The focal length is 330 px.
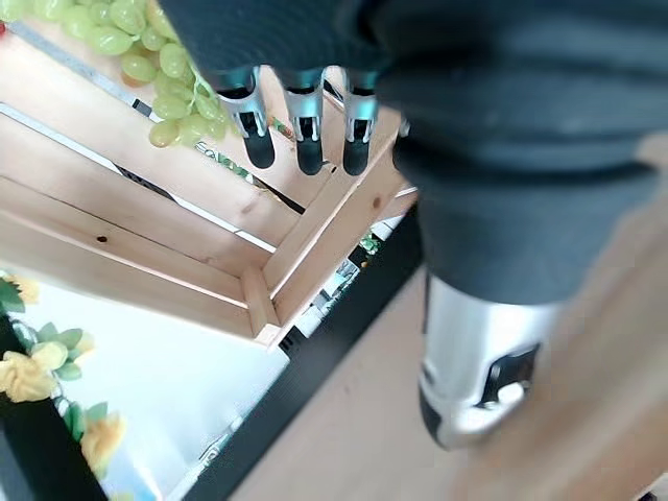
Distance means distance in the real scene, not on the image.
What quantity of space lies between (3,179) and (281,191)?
23.7cm

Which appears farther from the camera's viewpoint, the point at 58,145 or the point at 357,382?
the point at 58,145

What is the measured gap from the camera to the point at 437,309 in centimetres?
7.6

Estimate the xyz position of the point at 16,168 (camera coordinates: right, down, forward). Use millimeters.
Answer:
(-267, -83, 268)

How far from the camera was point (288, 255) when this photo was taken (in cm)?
39.4

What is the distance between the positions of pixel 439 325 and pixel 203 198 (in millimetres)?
329

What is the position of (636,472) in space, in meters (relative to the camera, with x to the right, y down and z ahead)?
(0.083, 0.057, 0.091)

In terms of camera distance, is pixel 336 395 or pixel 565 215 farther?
pixel 336 395

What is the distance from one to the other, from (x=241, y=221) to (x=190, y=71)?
0.158 metres

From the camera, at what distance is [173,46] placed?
24.1cm

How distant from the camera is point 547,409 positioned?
3.79 inches

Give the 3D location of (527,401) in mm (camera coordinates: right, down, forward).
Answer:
(55, 39, 97)

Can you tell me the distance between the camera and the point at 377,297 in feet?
0.358

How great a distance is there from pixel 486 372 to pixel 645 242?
0.063 meters

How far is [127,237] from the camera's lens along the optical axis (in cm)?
32.5

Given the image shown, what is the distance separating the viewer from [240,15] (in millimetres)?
61

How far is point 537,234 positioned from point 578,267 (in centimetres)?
1.3

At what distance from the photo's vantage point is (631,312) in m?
0.094

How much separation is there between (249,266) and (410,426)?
34.2 centimetres

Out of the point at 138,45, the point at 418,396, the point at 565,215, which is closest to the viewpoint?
the point at 565,215

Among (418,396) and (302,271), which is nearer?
(418,396)

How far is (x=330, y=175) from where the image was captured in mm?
387

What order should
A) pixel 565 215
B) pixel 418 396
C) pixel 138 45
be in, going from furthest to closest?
pixel 138 45
pixel 418 396
pixel 565 215
